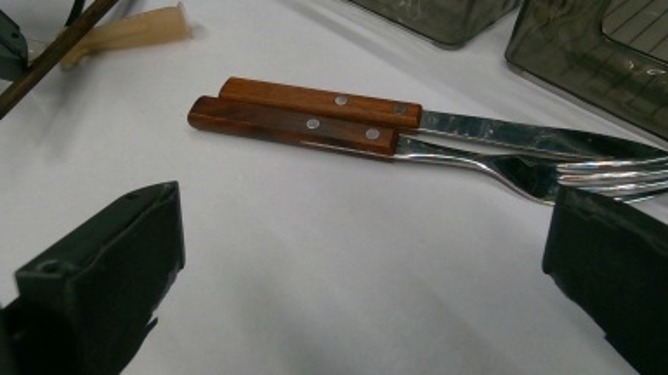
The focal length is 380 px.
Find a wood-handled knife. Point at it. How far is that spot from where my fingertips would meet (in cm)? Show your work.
Where the fingertips would meet: at (353, 196), depth ≈ 11.2 cm
Wood-handled knife: at (365, 108), depth ≈ 16.8 cm
Forward = object depth − fingertip depth = 16.8 − 11.2 = 5.6 cm
Right of the fingertips ≈ 1.0 cm
Down from the fingertips ≈ -3.5 cm
Total distance = √(forward² + right² + down²) = √(5.6² + 1.0² + (-3.5)²) = 6.7 cm
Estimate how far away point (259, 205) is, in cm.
15.2
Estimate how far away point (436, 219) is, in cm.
14.2
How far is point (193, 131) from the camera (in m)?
0.182
